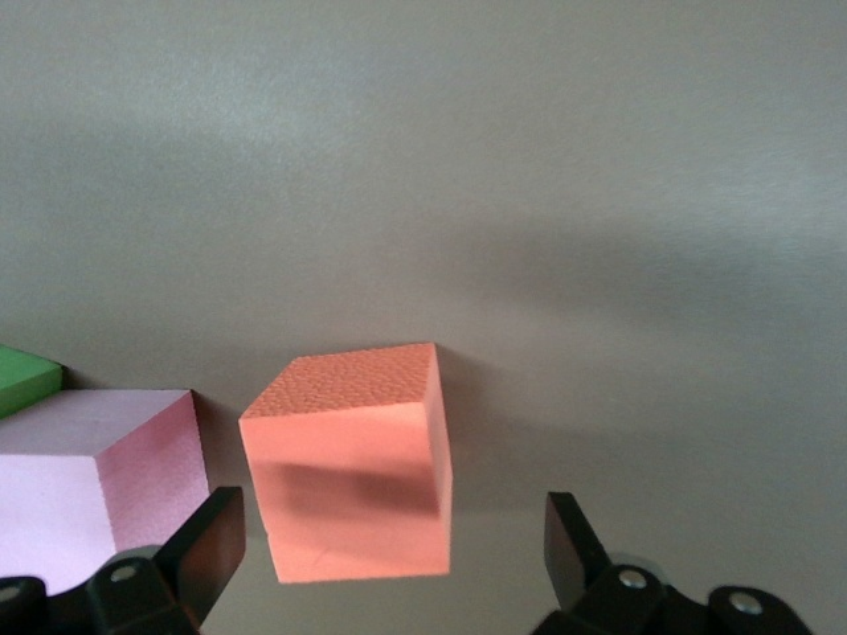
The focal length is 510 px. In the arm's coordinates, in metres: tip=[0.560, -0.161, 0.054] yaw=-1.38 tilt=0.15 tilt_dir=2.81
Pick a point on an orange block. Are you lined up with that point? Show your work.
Orange block: pixel (351, 463)
Going straight down, the gripper lands at: (395, 517)
Offset right in the image ≈ -0.012 m
Offset up in the image ≈ 0.021 m
Image right, in the arm's axes = (cos(yaw), sin(yaw)) = (cos(-1.38), sin(-1.38)) = (0.190, -0.982)
Image up, in the arm's axes = (-sin(yaw), cos(yaw)) = (0.982, 0.190)
Move = offset right × image right + offset up × image up = -0.012 × (0.190, -0.982) + 0.021 × (0.982, 0.190) = (0.018, 0.016) m
New position = tip + move = (0.560, -0.161) + (0.018, 0.016) = (0.578, -0.145) m
Length of the move = √(0.018² + 0.016²) = 0.024 m
Lined up (within 0.02 m)? 0.024 ≥ 0.02, so no
